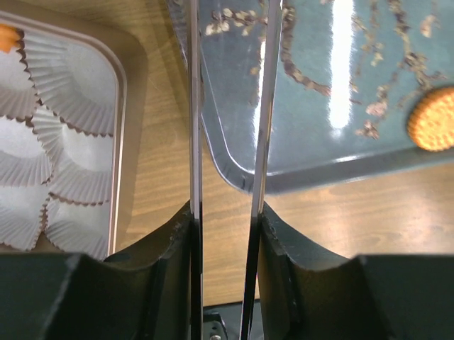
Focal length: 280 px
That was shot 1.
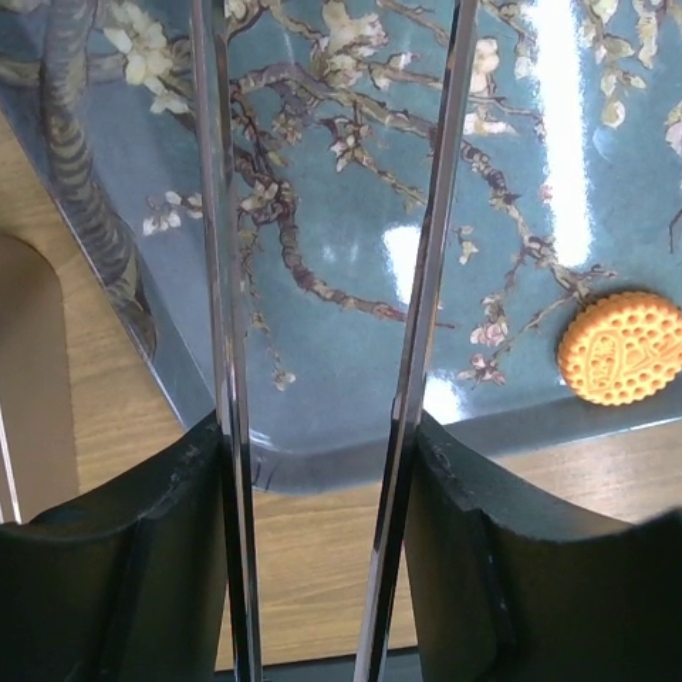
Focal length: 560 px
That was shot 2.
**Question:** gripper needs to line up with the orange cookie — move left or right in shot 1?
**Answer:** right

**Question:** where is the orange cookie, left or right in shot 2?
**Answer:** right

